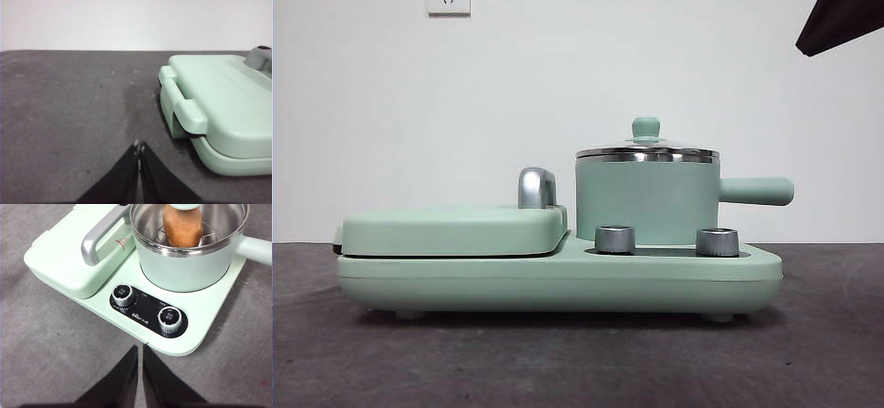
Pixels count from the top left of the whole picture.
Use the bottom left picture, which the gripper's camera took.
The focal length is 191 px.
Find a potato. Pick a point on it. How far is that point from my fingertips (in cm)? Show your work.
Where the fingertips would meet: pixel (140, 351), depth ≈ 12.3 cm
Potato: pixel (182, 229), depth ≈ 26.7 cm
Forward = object depth - fingertip depth = 26.7 - 12.3 = 14.4 cm
Right of the fingertips ≈ 6.0 cm
Down from the fingertips ≈ -13.6 cm
Total distance = √(forward² + right² + down²) = √(14.4² + 6.0² + (-13.6)²) = 20.7 cm
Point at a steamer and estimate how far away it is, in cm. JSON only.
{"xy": [187, 263], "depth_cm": 24.5}
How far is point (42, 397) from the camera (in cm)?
31.1
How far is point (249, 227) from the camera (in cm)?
42.3
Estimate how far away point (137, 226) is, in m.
0.29
